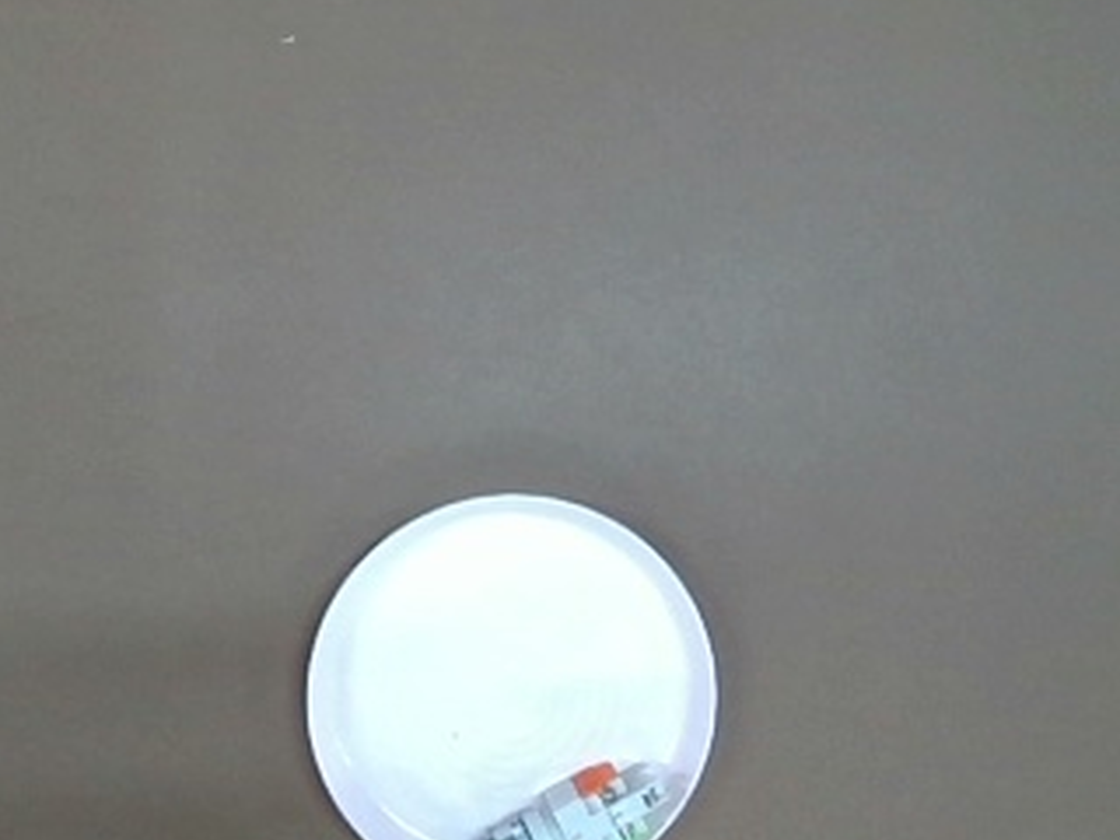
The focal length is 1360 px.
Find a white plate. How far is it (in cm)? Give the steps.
Position in the image: (512, 645)
Endpoints: (309, 700), (715, 700)
Span in pixels = 715 − 309 = 406 px
True span ≈ 18.3 cm
Distance from the camera = focal length × true span ÷ span in pixels = 1360 × 18.3 ÷ 406 = 61.3 cm
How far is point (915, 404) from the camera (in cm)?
61.8
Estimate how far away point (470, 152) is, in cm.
60.6
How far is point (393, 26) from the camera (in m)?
0.602
